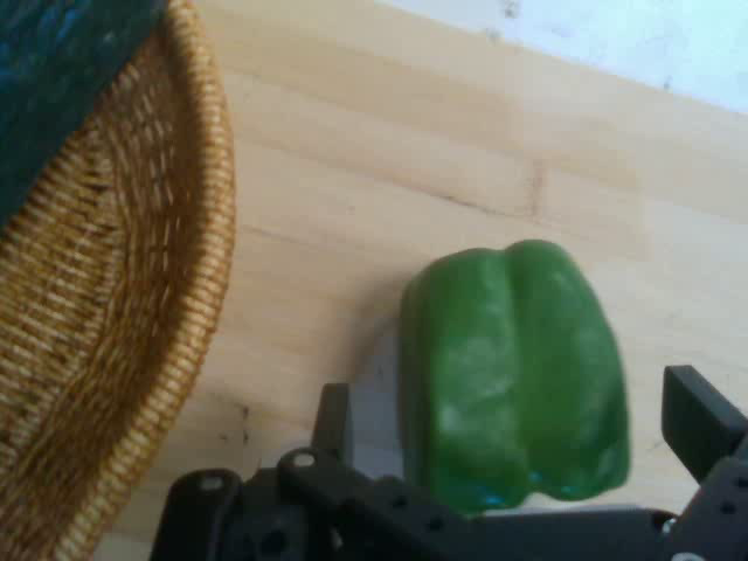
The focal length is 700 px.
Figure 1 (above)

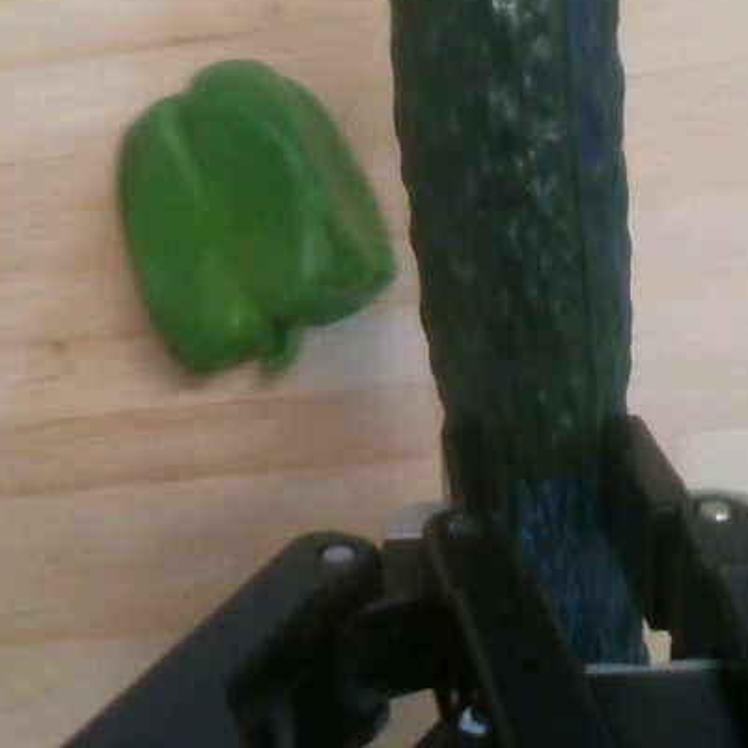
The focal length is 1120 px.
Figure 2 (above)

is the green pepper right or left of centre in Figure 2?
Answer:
Left
